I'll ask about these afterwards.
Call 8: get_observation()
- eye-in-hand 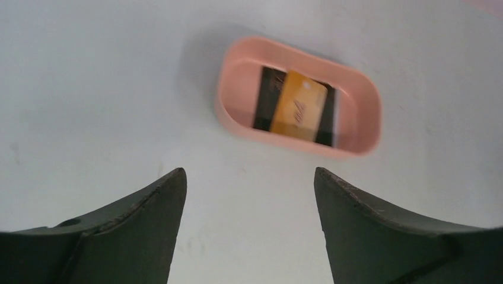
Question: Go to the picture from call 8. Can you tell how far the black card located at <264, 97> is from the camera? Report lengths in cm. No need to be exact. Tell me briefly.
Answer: Roughly 29 centimetres from the viewpoint.

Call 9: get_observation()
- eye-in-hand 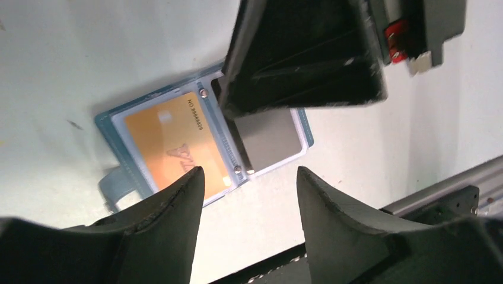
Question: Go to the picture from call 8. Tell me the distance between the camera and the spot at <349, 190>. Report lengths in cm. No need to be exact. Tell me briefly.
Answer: I'd say 10 centimetres.

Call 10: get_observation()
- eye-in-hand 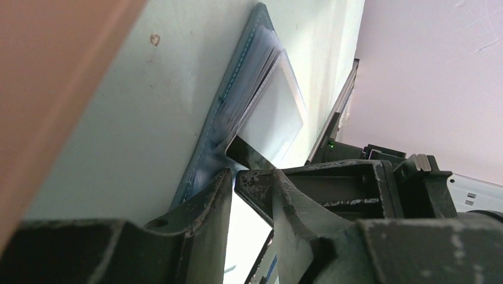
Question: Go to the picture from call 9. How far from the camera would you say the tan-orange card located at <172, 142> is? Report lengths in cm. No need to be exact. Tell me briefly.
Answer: Close to 19 centimetres.

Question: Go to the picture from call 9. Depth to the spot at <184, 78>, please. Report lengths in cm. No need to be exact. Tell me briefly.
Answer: Estimated at 20 centimetres.

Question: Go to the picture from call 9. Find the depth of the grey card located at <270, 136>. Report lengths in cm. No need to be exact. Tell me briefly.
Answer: About 22 centimetres.

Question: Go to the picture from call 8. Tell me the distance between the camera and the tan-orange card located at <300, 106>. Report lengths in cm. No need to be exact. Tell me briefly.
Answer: The tan-orange card located at <300, 106> sits about 30 centimetres away.

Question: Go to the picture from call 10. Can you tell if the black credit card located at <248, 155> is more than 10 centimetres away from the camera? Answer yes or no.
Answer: Yes

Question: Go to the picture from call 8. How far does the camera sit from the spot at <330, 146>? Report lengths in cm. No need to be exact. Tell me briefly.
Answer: Looks like 30 centimetres.

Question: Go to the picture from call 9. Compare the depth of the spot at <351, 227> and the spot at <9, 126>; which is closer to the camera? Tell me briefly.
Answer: The spot at <351, 227> is nearer the lens.

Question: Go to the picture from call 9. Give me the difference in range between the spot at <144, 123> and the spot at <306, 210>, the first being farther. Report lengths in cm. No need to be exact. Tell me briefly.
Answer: The spot at <144, 123> is 6 centimetres farther back.

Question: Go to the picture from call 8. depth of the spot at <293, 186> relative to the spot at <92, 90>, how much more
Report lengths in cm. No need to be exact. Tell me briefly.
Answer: The spot at <293, 186> is 5 centimetres farther back.

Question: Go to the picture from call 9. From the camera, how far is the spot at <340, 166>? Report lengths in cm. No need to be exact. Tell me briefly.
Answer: Approximately 28 centimetres.

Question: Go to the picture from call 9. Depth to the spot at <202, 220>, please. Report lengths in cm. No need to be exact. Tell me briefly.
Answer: 23 centimetres.

